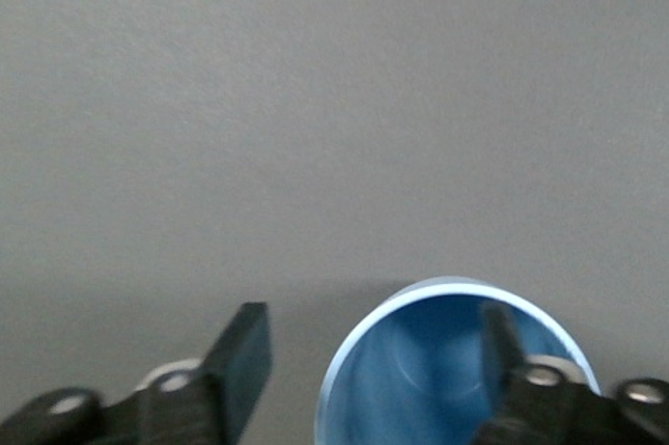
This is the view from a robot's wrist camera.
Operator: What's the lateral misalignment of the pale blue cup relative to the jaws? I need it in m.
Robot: 0.008 metres right.
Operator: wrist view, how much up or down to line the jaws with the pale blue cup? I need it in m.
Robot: 0.045 metres down.
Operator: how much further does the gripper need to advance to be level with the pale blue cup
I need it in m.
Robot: About 0.047 metres.
